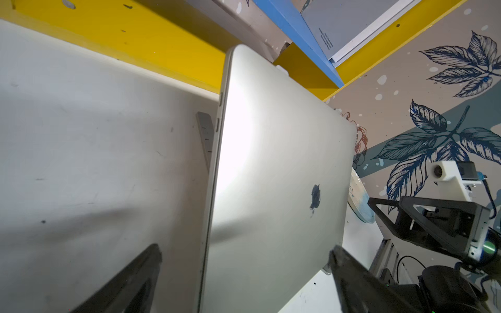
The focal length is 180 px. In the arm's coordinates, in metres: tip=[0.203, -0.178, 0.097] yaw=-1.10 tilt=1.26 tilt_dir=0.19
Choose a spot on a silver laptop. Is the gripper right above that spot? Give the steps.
Silver laptop: at (280, 170)
Spot straight below the gripper: (216, 260)
Gap right in the picture ≈ 0.036 m
Gap up in the picture ≈ 0.065 m
Picture right, in the arm's axes = (cos(yaw), sin(yaw)) = (cos(-1.10), sin(-1.10)) = (0.454, -0.891)
Picture up, in the arm's axes = (-sin(yaw), cos(yaw)) = (0.891, 0.454)
Move = gap right · picture right + gap up · picture up = 0.036 · (0.454, -0.891) + 0.065 · (0.891, 0.454) = (0.074, -0.003) m
Goal = tip + move = (0.203, -0.178) + (0.074, -0.003) = (0.277, -0.181) m
Distance to move = √(0.074² + (-0.003)²) = 0.074 m
Lined up (within 0.02 m)? 0.074 ≥ 0.02, so no
